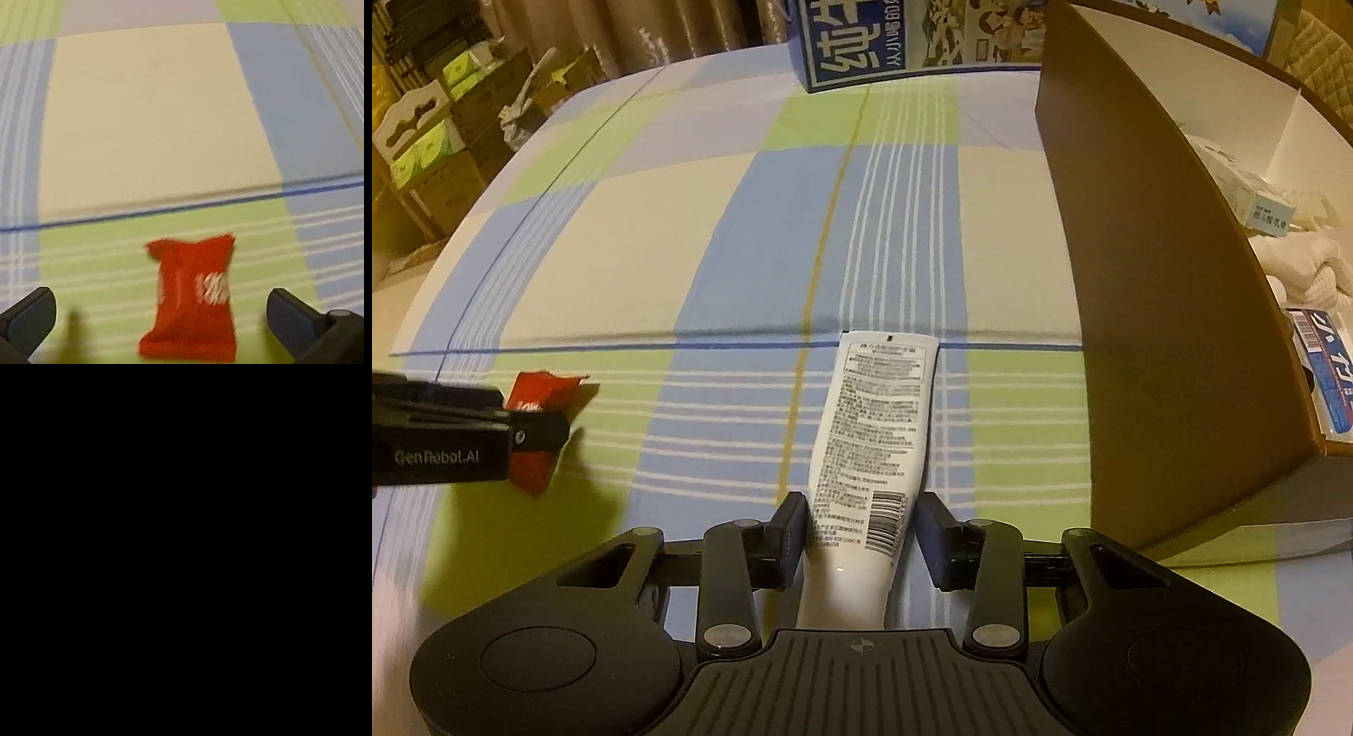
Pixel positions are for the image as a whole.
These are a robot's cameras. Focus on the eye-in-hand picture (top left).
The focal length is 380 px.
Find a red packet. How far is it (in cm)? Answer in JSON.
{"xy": [190, 303], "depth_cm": 16.9}
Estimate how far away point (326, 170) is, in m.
0.232
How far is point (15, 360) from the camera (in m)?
0.073
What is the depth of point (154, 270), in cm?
19.8
